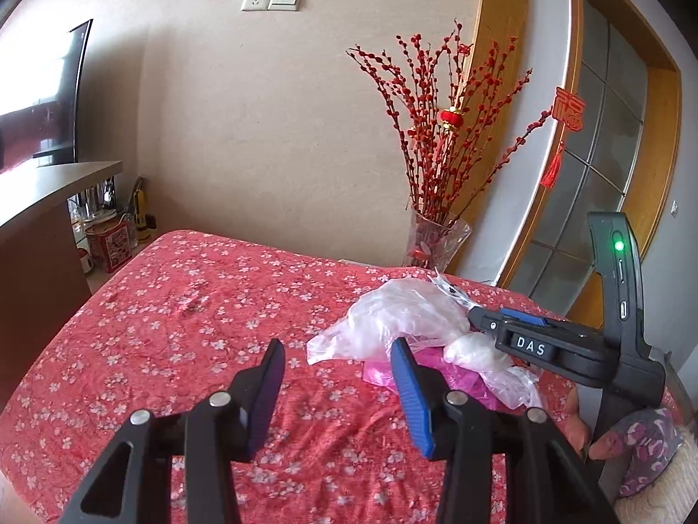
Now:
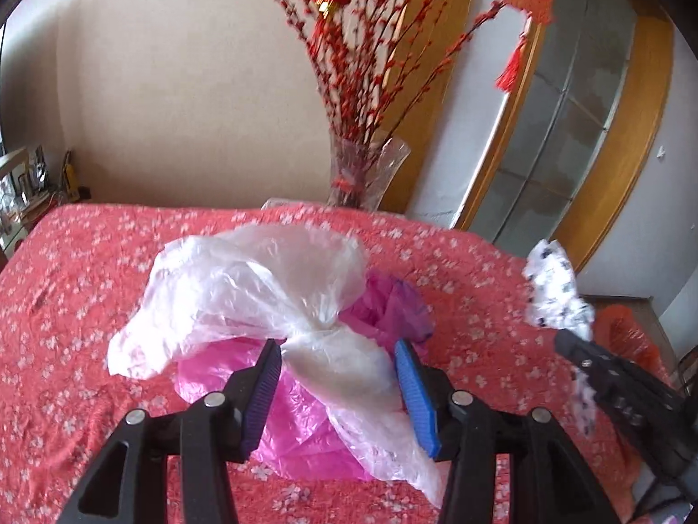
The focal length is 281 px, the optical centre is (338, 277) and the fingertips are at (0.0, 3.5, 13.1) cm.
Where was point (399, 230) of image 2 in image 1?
[478, 290]
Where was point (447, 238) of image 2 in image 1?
[506, 297]
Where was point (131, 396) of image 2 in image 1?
[324, 387]
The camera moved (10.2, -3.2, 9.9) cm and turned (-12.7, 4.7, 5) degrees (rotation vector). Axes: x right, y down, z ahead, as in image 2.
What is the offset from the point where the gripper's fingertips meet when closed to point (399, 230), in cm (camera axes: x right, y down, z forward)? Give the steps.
Match in image 1: (478, 290)
Lens distortion: too large to triangulate
Depth by eye ~ 26.4 cm
Right of the camera = (x - centre x) * depth / focal length = (399 - 338) * 26.4 / 281 = 5.7 cm
Down from the camera = (y - centre y) * depth / focal length = (230 - 277) * 26.4 / 281 = -4.4 cm
Offset = (right, down, depth) - fingertips = (5.7, -4.4, 26.4) - (0.0, 3.5, 13.1) = (5.7, -7.9, 13.3) cm
Between the fingers? no
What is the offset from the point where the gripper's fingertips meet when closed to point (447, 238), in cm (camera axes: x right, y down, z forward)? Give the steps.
Match in image 1: (506, 297)
Lens distortion: too large to triangulate
Depth by eye ~ 27.4 cm
Right of the camera ~ 11.3 cm
Down from the camera ~ -4.1 cm
Offset = (right, down, depth) - fingertips = (11.3, -4.1, 27.4) - (0.0, 3.5, 13.1) = (11.3, -7.6, 14.3) cm
Between the fingers? no
